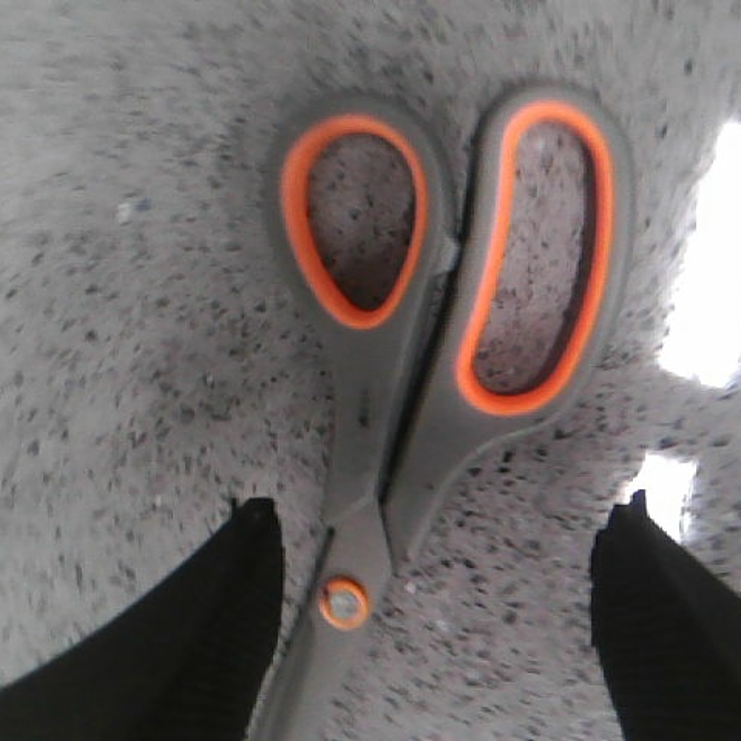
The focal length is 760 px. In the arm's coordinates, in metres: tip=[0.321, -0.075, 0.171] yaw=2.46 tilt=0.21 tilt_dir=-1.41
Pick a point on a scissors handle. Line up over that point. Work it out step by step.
Scissors handle: pixel (460, 417)
Where the gripper would land: (472, 444)
Gap right in the picture ≈ -0.002 m
Gap up in the picture ≈ 0.006 m
Picture right, in the arm's axes = (cos(yaw), sin(yaw)) = (cos(2.46), sin(2.46)) = (-0.777, 0.630)
Picture up, in the arm's axes = (-sin(yaw), cos(yaw)) = (-0.630, -0.777)
Move = gap right × picture right + gap up × picture up = -0.002 × (-0.777, 0.630) + 0.006 × (-0.630, -0.777) = (-0.002, -0.006) m
Target = tip + move = (0.321, -0.075) + (-0.002, -0.006) = (0.319, -0.081) m
Length of the move = √((-0.002)² + (-0.006)²) = 0.006 m
Lined up before the move (within 0.02 m)? 0.006 < 0.02, so yes
